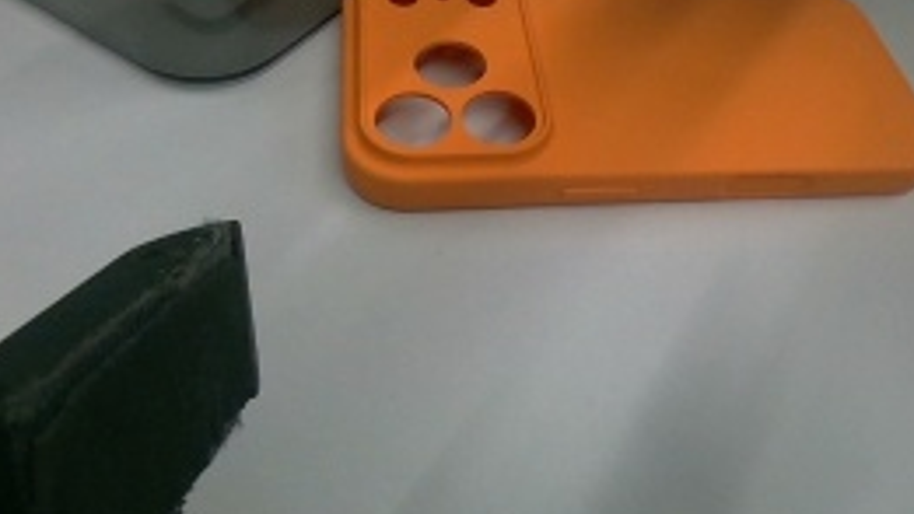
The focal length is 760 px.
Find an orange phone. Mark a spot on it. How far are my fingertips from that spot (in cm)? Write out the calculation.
Where the fingertips would meet: pixel (621, 250), depth ≈ 11.4 cm
Orange phone: pixel (548, 89), depth ≈ 18.5 cm
Forward = object depth - fingertip depth = 18.5 - 11.4 = 7.1 cm
Right of the fingertips ≈ -1.2 cm
Down from the fingertips ≈ -3.4 cm
Total distance = sqrt(forward^2 + right^2 + down^2) = sqrt(7.1^2 + (-1.2)^2 + (-3.4)^2) = 8.0 cm
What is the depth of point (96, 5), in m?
0.194
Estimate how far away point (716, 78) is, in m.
0.200
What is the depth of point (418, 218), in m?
0.172
